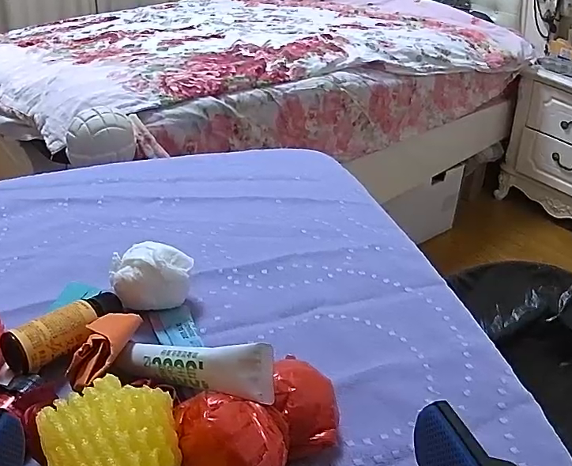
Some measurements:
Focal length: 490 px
**Depth-wise, pixel [457, 53] or pixel [428, 440]: which comes first?**
pixel [428, 440]

**Any idea how far pixel [133, 282] is from pixel [457, 53]?**
131.2 cm

**What depth would a depth sensor at the camera report for pixel [133, 282]?**
24.8 cm

**Report the depth value at pixel [35, 191].**
39.5 cm

